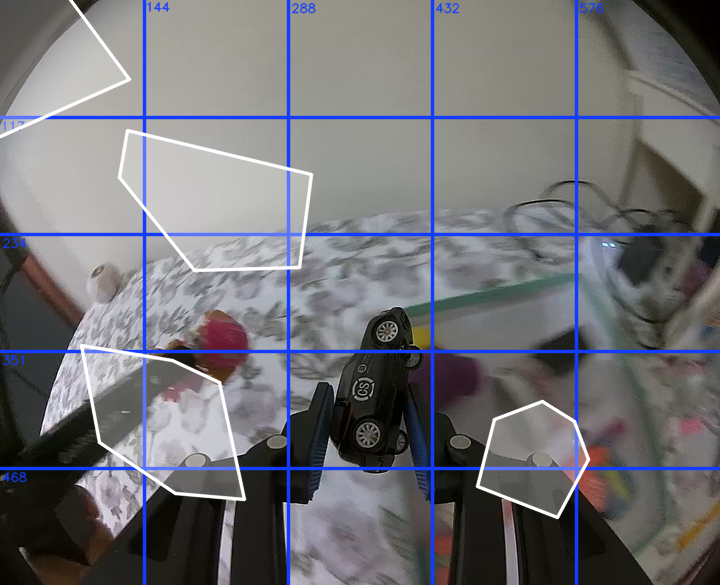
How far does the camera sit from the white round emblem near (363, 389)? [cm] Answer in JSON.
{"result_cm": 10.6}
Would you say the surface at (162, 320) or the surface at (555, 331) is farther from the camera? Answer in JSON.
{"result": "surface at (162, 320)"}
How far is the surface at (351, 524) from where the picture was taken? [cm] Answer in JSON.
{"result_cm": 17.7}
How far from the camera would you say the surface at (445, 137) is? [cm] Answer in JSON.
{"result_cm": 32.8}
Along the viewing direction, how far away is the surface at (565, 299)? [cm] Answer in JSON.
{"result_cm": 24.7}
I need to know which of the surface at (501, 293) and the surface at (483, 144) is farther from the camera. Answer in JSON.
{"result": "surface at (483, 144)"}
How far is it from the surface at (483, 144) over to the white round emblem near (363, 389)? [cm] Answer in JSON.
{"result_cm": 39.9}
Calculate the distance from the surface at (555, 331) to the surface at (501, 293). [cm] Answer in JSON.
{"result_cm": 7.2}
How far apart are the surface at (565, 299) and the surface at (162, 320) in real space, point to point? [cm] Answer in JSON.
{"result_cm": 58.5}
